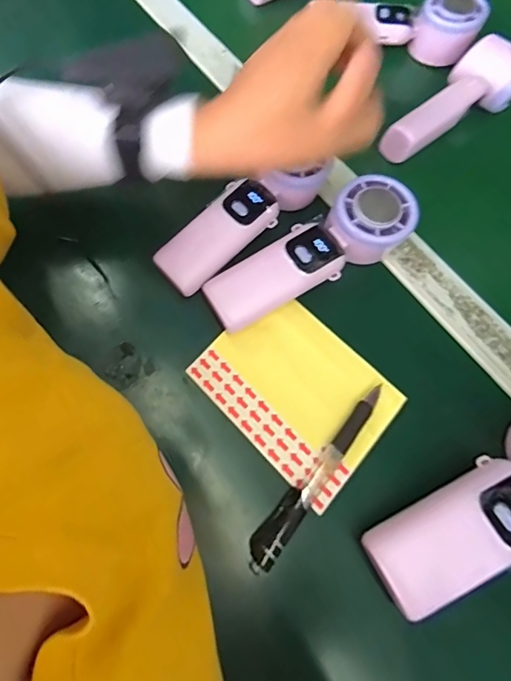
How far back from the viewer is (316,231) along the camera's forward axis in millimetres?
347

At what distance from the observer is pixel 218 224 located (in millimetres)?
341

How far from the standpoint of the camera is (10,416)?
0.200 m

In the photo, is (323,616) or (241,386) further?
(323,616)

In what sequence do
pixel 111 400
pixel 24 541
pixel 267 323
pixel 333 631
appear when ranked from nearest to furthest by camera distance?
pixel 24 541
pixel 111 400
pixel 267 323
pixel 333 631

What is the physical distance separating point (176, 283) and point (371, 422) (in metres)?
0.165

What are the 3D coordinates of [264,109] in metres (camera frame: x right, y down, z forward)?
(0.007, -0.135, 0.239)

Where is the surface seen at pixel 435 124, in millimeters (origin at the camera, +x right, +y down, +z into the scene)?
(158, -194, 395)

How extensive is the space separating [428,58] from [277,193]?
25.2 cm

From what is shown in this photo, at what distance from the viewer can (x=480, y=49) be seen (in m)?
0.409

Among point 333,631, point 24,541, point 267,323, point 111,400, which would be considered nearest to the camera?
point 24,541

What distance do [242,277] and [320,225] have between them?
7.2cm

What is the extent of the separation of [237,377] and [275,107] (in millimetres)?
194

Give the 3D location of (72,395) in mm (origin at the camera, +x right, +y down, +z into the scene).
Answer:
(-96, 26, 236)

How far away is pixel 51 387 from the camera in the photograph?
8.90 inches

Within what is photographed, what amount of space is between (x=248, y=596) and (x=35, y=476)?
39.8 centimetres

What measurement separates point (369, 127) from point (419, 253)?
16.2 centimetres

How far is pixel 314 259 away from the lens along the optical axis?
34.3 centimetres

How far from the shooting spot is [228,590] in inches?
21.71

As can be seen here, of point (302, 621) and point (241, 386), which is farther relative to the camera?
point (302, 621)

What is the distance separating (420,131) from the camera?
394 millimetres

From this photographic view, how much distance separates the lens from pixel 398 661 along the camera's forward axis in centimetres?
49.5

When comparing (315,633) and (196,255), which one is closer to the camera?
(196,255)
